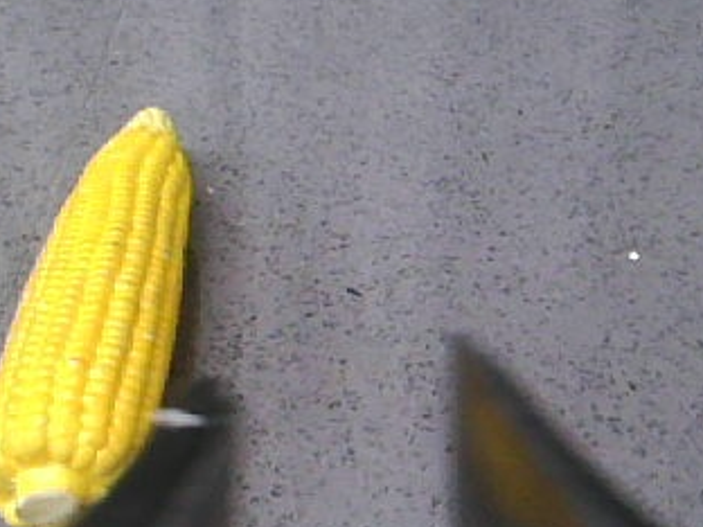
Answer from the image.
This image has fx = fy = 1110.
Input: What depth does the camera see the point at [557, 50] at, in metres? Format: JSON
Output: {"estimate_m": 0.522}
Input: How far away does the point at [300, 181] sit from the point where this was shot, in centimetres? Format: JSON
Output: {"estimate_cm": 44.6}
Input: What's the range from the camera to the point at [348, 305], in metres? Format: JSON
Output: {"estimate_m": 0.395}
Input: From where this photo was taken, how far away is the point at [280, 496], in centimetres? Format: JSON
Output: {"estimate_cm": 33.6}
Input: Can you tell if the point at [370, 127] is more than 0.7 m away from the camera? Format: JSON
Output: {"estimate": false}
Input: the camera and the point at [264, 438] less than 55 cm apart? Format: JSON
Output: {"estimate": true}
